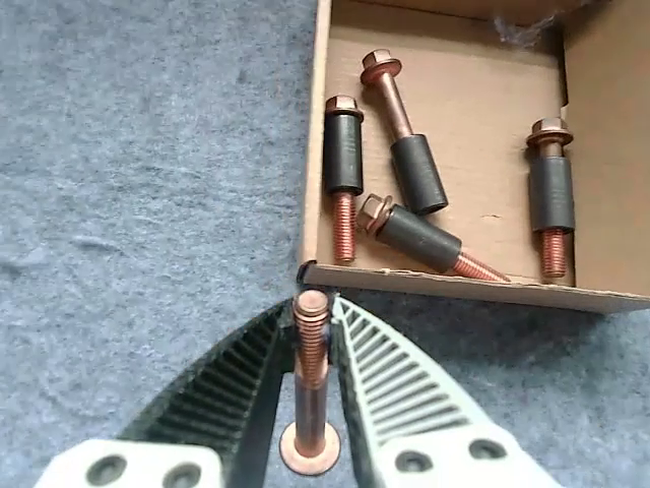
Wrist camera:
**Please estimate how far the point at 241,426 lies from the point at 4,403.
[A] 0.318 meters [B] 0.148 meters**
[B]

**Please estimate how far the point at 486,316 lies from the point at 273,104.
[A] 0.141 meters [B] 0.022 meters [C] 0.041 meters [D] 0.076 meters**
[A]

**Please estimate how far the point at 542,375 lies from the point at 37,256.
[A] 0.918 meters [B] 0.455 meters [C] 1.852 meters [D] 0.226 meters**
[D]

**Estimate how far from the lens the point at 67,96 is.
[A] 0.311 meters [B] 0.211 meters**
[B]

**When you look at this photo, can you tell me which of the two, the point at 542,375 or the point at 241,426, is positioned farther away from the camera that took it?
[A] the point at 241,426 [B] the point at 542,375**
[B]

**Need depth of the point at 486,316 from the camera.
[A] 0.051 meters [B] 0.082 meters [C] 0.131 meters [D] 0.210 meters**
[D]

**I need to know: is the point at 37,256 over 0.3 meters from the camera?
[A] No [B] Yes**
[A]

